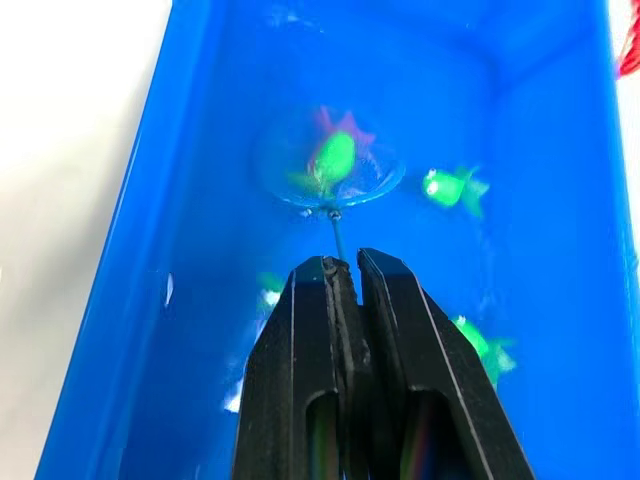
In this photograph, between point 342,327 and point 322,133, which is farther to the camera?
point 322,133

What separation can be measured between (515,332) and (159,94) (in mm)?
187

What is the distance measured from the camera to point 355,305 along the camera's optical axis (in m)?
0.073

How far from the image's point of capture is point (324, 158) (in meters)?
0.183

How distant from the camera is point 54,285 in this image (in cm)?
15.2

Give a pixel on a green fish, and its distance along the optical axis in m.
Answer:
(332, 154), 0.184 m

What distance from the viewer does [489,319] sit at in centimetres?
20.2

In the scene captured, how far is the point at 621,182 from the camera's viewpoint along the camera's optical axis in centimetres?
16.4

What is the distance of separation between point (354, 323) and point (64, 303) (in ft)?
0.439

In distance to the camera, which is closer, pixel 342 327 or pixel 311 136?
pixel 342 327

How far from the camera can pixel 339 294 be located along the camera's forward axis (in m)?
0.075

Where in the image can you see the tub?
[121, 301]

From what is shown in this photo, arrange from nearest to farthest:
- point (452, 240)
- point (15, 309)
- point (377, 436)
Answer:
point (377, 436)
point (15, 309)
point (452, 240)

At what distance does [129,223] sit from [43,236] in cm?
7.0

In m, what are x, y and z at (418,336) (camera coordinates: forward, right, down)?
(0.063, 0.016, 0.016)

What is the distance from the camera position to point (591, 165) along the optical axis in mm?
174

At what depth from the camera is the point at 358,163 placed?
7.49 inches

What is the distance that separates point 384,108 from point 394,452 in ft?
0.581

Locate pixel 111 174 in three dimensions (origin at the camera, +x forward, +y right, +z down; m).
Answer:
(0.170, -0.090, -0.027)
